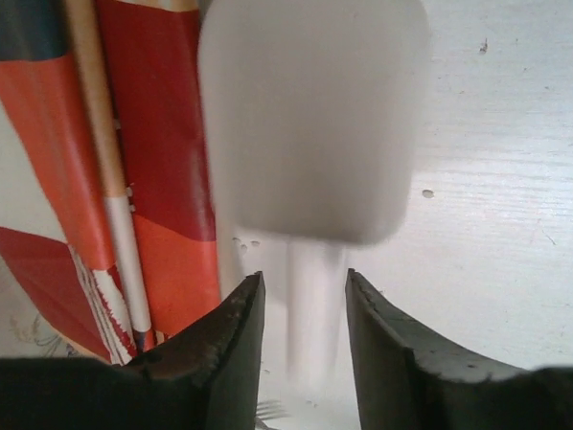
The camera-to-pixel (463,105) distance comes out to 13 cm.
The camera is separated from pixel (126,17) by 12 cm.
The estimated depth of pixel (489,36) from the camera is 12 cm.
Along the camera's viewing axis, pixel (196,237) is 17 cm out.
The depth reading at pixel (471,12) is 12 cm.
